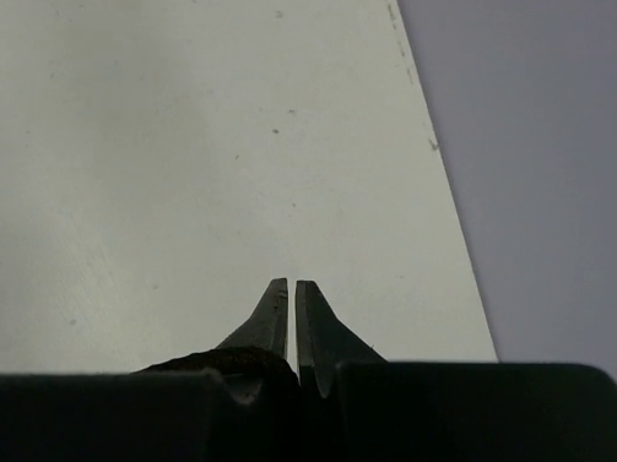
Question: Does the camera see the spot at (481, 320) from a shorter distance than the spot at (75, 289)? Answer yes or no.
Answer: No.

Question: Estimate depth: the spot at (302, 275).
Answer: Roughly 473 millimeters.

Question: The spot at (3, 130) — depth?
Answer: Roughly 318 millimeters.

Question: Give me the depth of the spot at (501, 137).
Answer: Roughly 519 millimeters.

Question: the depth at the spot at (174, 177)?
Answer: Roughly 392 millimeters.

Question: please estimate depth for the spot at (548, 280)
Answer: Roughly 556 millimeters.

Question: Could you tell me how far apart the spot at (548, 280) and the spot at (302, 275) really are?
Answer: Roughly 292 millimeters.

